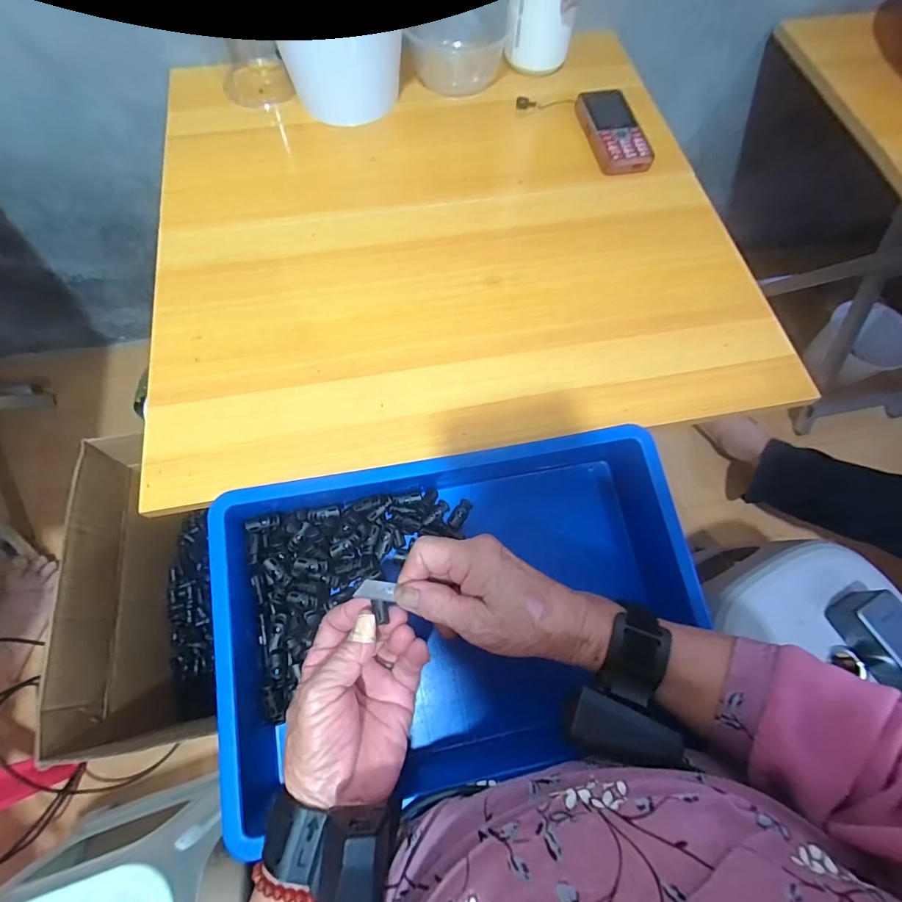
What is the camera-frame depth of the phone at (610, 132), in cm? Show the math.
Edges: (592, 91), (633, 173)
Physical span across the view ≈ 11.0 cm
Span in the image = √((633 − 592)² + (173 − 91)²) = 92 px
Focal length ≈ 450 px
Distance from the camera = focal length × physical span ÷ span in the image = 450 × 11.0 ÷ 92 = 53.8 cm
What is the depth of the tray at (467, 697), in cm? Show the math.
Edges: (216, 681), (705, 598)
Physical span across the view ≈ 41.4 cm
Span in the image = √((705 − 216)² + (681 − 598)²) = 496 px
Distance from the camera = focal length × physical span ÷ span in the image = 450 × 41.4 ÷ 496 = 37.6 cm
